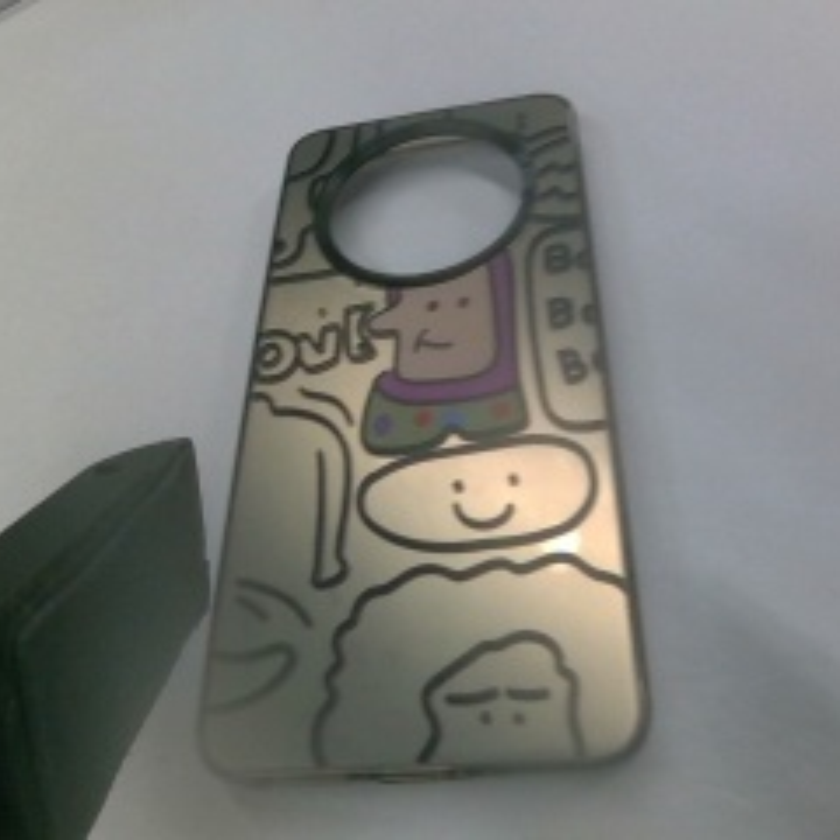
The distance between the lens and the phone case is 13 cm.
For the phone case, the width is 8 cm.
